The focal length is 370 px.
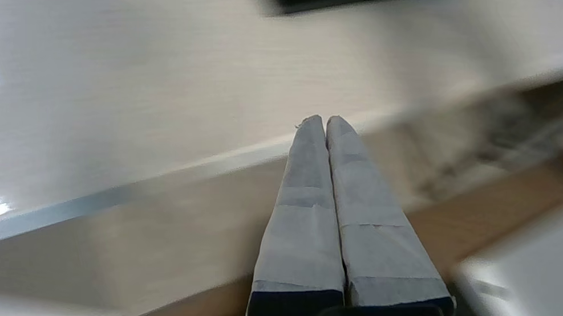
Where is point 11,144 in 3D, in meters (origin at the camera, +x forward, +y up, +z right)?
(0.292, 0.010, -0.209)

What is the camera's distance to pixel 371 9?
1.363ft

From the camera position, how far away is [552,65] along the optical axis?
1.407 ft

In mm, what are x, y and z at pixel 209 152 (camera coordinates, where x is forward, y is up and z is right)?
(313, 5, -60)

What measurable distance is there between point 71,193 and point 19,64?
132 millimetres

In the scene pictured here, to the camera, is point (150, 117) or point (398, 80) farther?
point (398, 80)

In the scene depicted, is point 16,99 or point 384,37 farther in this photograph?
point 384,37

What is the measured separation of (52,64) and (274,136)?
203mm

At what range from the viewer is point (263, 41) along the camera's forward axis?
37.2 cm

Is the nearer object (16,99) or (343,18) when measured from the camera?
(16,99)

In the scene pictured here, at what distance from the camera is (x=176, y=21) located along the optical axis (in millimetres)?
367

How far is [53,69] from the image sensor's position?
1.061 ft

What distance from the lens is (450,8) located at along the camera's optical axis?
440 millimetres

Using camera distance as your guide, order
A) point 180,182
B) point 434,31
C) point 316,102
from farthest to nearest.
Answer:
1. point 434,31
2. point 316,102
3. point 180,182

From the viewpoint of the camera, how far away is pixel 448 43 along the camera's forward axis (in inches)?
16.29

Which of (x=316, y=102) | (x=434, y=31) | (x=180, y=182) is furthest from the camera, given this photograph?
(x=434, y=31)

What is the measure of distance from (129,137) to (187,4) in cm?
16.0

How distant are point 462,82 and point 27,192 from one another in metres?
0.413

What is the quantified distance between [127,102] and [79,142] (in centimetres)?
5.0

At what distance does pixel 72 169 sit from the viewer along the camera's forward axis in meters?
0.291

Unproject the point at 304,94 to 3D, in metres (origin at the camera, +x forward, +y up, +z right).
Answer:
(0.352, 0.061, 0.022)

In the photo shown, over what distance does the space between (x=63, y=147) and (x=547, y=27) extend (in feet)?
1.838

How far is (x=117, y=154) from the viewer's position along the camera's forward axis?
301mm
